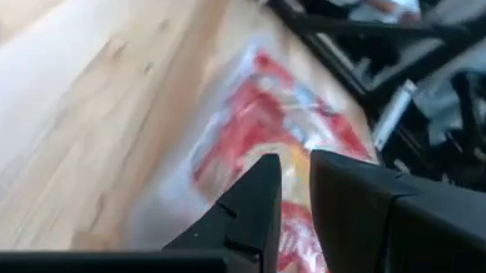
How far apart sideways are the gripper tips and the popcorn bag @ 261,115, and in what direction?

Left: 0.007 m.

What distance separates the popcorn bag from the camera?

0.306 m.

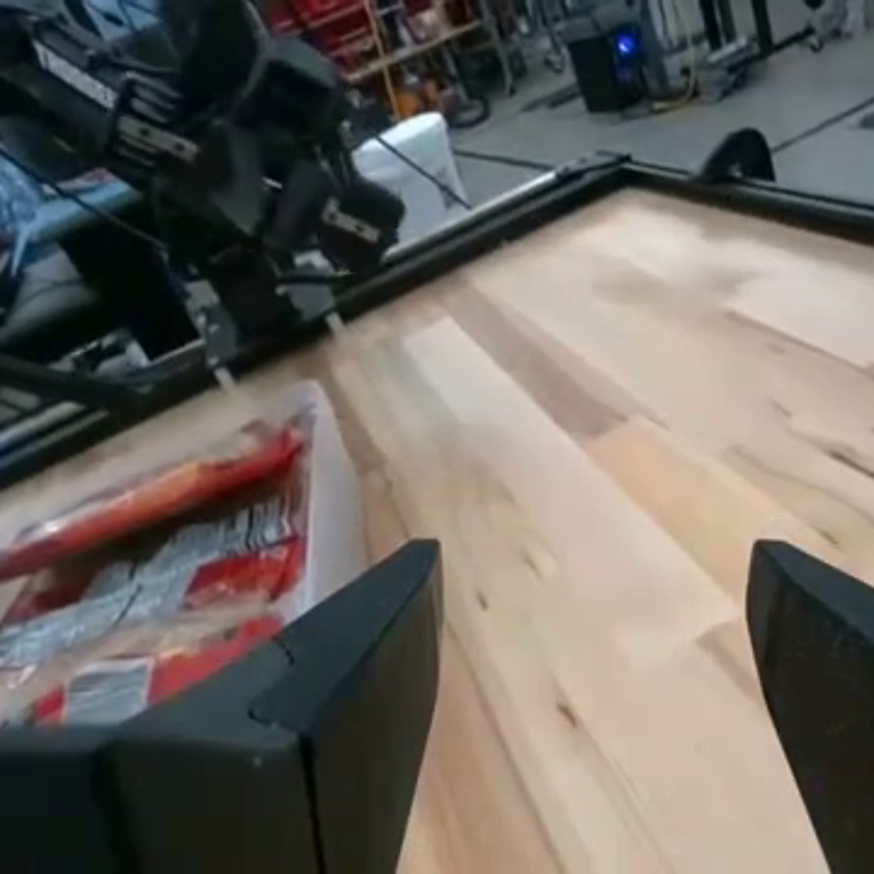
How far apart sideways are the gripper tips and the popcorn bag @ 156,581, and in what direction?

Left: 0.167 m.

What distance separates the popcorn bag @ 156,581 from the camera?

0.339 m.

